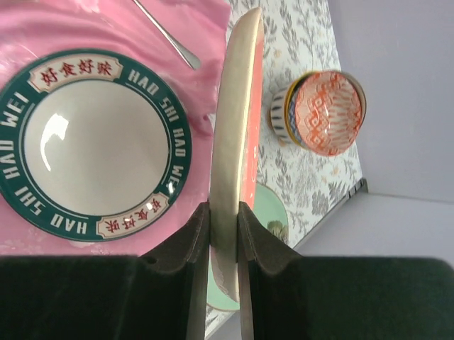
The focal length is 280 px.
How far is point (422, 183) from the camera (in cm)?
59.6
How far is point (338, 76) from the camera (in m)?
0.39
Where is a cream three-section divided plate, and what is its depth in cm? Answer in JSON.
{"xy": [237, 129], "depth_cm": 11.7}
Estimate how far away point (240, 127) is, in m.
0.12
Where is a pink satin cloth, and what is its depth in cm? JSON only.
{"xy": [37, 30], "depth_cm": 25.5}
